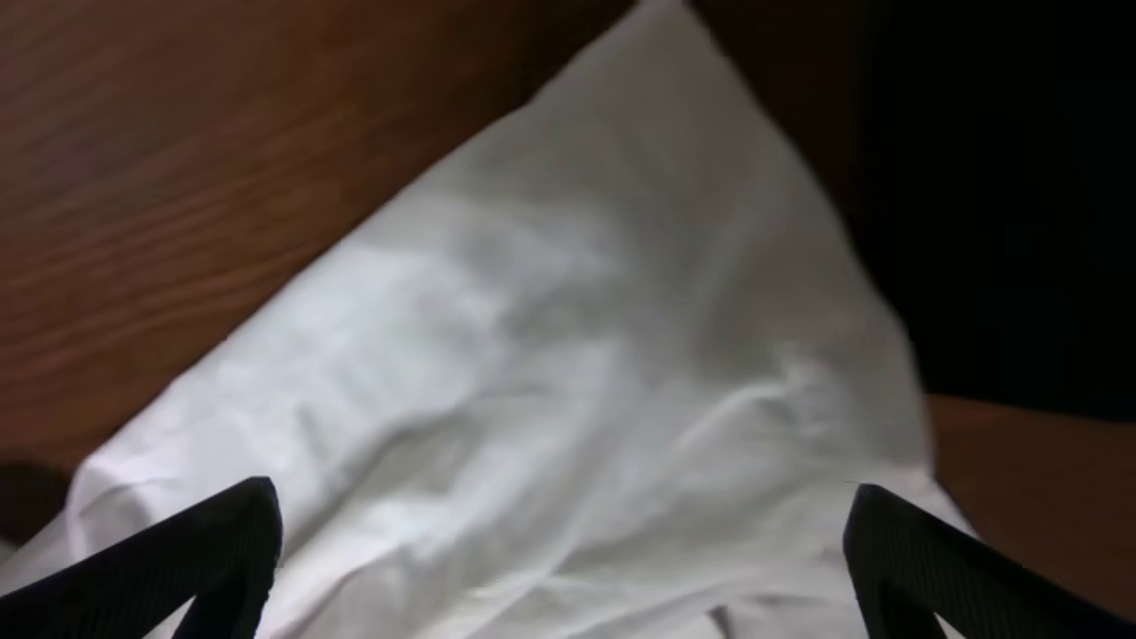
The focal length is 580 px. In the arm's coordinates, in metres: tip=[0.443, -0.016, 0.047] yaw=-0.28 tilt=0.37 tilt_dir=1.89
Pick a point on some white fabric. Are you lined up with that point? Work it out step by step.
White fabric: pixel (568, 409)
Where the gripper would land: (607, 430)
Gap right in the picture ≈ -0.010 m
Gap up in the picture ≈ 0.005 m
Picture right, in the arm's axes = (cos(yaw), sin(yaw)) = (cos(-0.28), sin(-0.28)) = (0.961, -0.276)
Picture up, in the arm's axes = (-sin(yaw), cos(yaw)) = (0.276, 0.961)
Move = gap right × picture right + gap up × picture up = -0.010 × (0.961, -0.276) + 0.005 × (0.276, 0.961) = (-0.008, 0.008) m
Target = tip + move = (0.443, -0.016) + (-0.008, 0.008) = (0.435, -0.008) m
Length of the move = √((-0.008)² + 0.008²) = 0.011 m
Lined up (within 0.02 m)? 0.011 < 0.02, so yes
